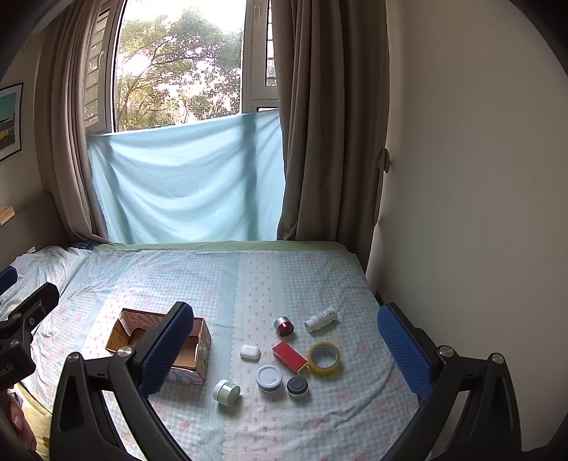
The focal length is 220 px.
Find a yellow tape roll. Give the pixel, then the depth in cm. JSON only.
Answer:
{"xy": [324, 359], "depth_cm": 57.5}

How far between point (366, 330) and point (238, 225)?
0.93m

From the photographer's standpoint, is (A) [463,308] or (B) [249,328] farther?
(B) [249,328]

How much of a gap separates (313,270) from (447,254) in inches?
21.34

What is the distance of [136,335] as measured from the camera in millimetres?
583

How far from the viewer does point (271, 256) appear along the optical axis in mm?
987

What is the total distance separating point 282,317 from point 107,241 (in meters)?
1.29

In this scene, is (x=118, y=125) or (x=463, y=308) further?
(x=118, y=125)

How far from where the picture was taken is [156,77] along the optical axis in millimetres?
806

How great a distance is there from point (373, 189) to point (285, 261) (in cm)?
52.8

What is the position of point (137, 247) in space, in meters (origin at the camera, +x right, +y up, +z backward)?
(-0.828, -0.026, -1.038)

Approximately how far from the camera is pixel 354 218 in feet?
3.57

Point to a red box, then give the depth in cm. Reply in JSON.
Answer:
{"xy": [289, 356], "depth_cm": 55.4}

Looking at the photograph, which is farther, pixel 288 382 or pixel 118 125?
pixel 118 125

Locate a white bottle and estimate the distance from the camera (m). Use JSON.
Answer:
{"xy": [321, 318], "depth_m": 0.657}

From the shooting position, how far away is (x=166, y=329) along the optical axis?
0.279ft

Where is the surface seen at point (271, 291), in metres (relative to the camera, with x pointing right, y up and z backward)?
(-0.046, -0.185, -0.814)

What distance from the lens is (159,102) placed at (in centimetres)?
89.2

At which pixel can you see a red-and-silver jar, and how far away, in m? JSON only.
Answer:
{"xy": [284, 326], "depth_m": 0.639}

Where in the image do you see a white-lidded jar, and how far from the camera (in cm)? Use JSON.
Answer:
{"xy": [269, 378], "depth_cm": 48.6}

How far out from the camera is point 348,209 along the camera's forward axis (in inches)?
41.65

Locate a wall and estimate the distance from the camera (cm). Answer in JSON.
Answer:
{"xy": [460, 177], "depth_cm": 46.2}

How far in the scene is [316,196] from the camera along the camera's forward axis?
0.98m
